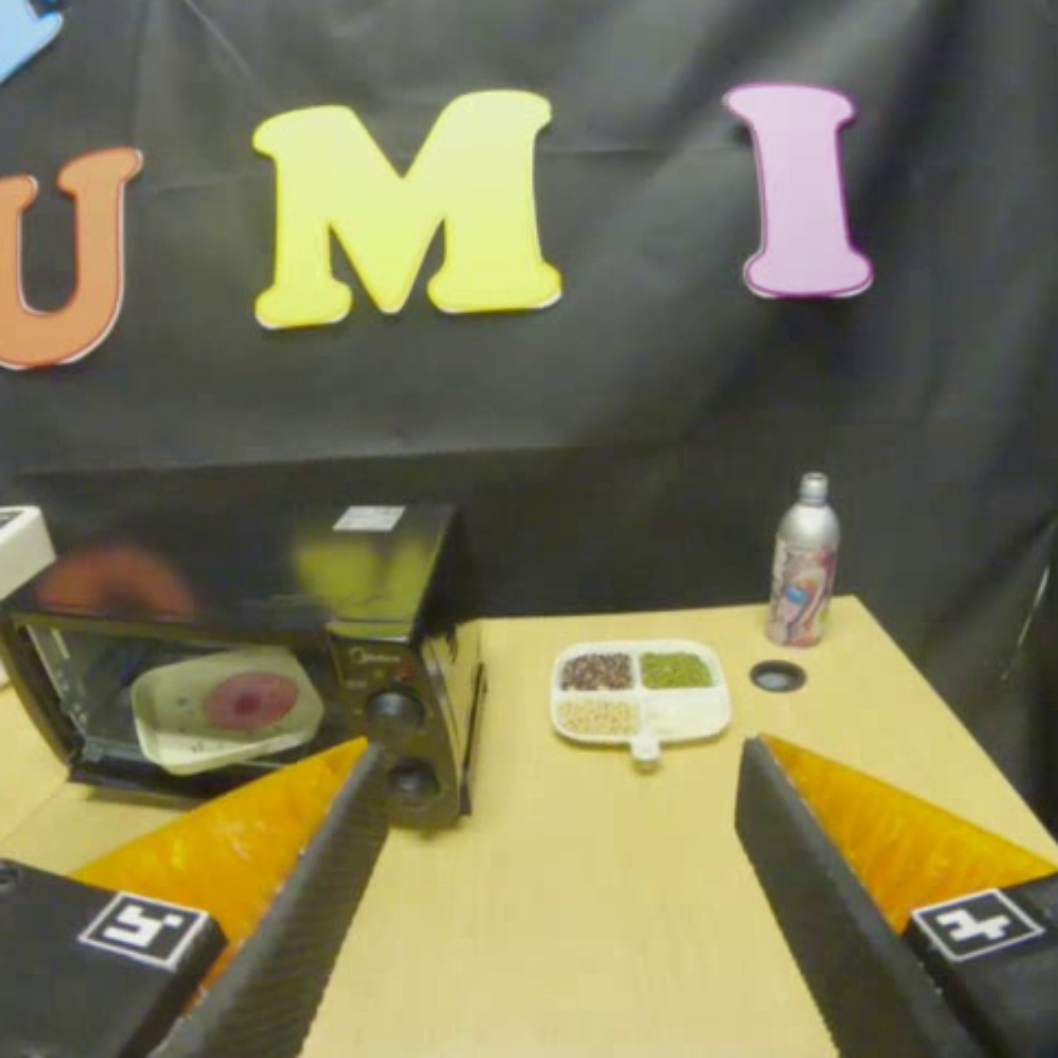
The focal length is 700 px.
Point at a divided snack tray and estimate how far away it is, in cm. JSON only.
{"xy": [625, 702], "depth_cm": 58.5}
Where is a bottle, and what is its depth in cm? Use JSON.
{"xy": [801, 577], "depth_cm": 64.6}
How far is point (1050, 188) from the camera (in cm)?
69.3
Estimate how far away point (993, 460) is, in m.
0.80
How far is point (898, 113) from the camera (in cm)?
68.2
